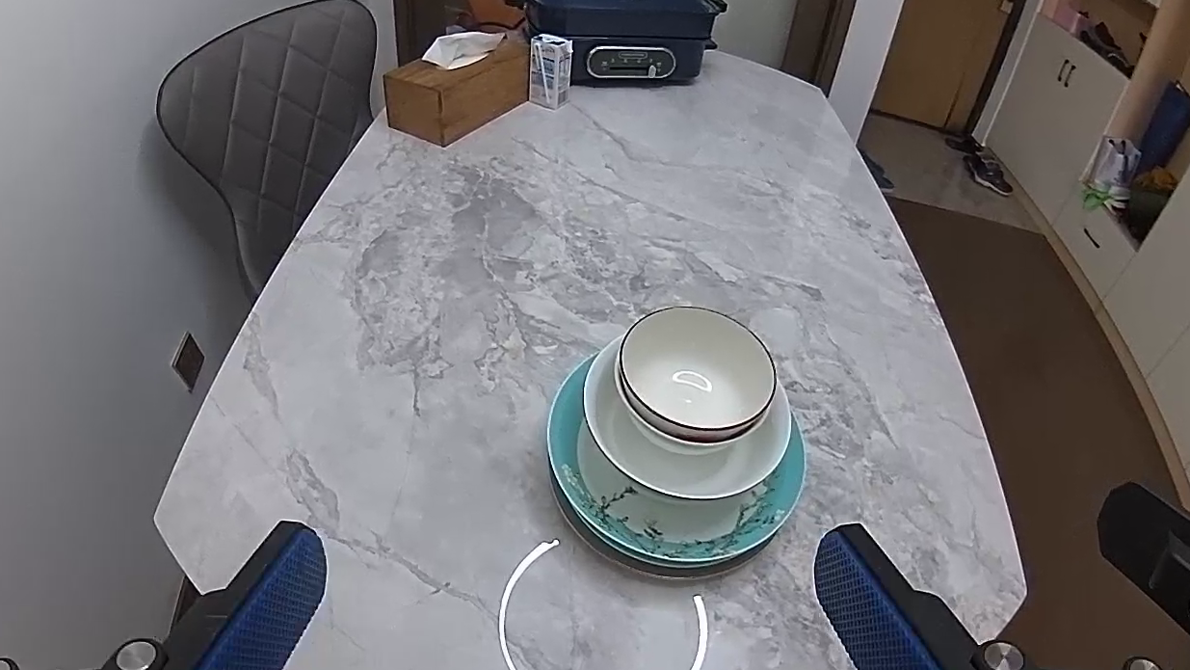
distance from camera to the wide pale white plate at column 686, row 470 = 40.2cm
the plain white bowl at column 697, row 374 measured width = 11.8cm
